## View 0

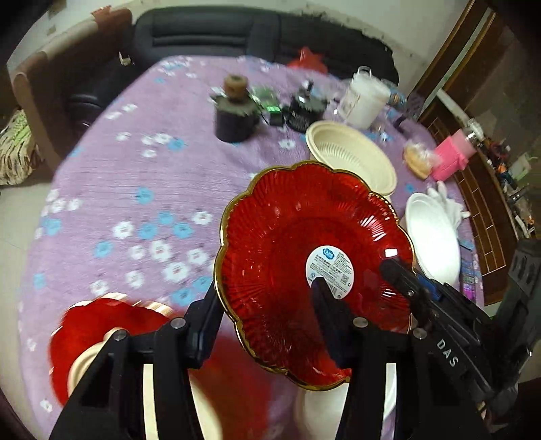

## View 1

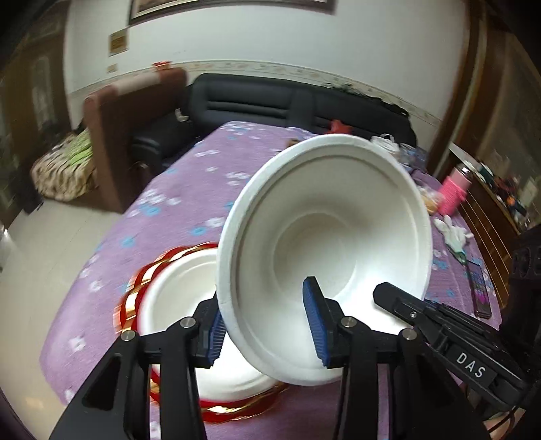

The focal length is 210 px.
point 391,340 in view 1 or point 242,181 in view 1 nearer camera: Point 391,340 in view 1
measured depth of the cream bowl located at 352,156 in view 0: 31.2 cm
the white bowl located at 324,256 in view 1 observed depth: 15.1 cm
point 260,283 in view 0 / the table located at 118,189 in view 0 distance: 21.9 cm
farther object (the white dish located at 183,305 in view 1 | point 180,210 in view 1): Point 180,210 in view 1
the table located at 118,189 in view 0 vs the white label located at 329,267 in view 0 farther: The table
